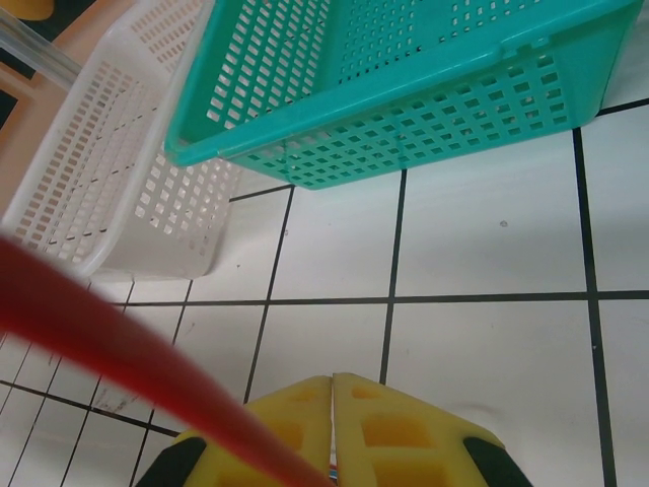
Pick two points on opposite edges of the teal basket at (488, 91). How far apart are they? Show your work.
Physical size ≈ 23.9 cm
Edge pixels: (182, 94), (603, 94)
Apparent size = 603 - 182 = 421 px
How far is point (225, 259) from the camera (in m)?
0.343
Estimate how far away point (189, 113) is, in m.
0.257
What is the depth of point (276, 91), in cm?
31.5
